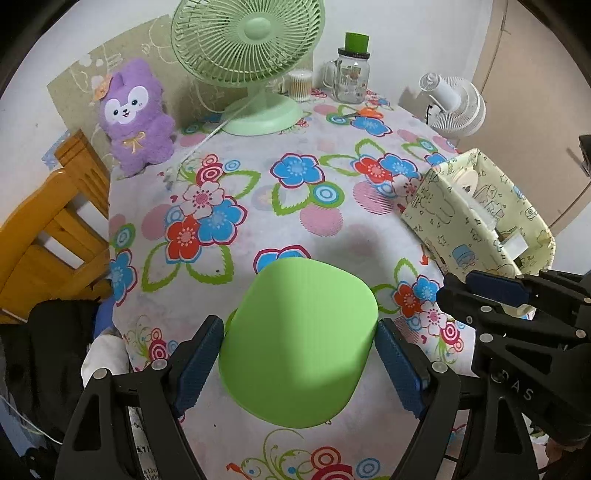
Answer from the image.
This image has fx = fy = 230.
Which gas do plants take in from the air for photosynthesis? Carbon dioxide
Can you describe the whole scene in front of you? A table with a floral cover stands near a white wall, with a wooden chair on the left. On it are a green fan, a purple plush toy, a glass jar with a green lid, a smaller white fan and a patterned box. My black gripper arms reach in from the bottom and right, around a smooth green rounded object.
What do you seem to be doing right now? Reaching for the green rounded object
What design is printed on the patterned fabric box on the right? It has small cartoon-like drawings on a pale cream background.
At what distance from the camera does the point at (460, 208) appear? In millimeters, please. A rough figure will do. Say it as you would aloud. one hundred eighty-six millimetres
